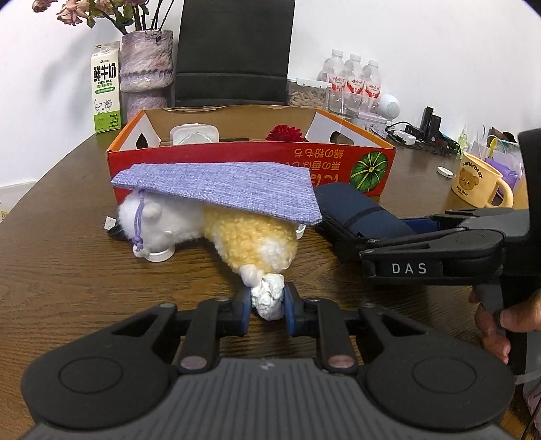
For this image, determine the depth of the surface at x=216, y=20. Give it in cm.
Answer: Roughly 41.2 centimeters.
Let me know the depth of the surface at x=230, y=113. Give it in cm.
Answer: Around 41.4 centimeters.
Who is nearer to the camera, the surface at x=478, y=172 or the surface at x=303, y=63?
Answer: Going with the surface at x=478, y=172.
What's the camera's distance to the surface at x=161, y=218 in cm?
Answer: The depth is 16.2 centimeters.
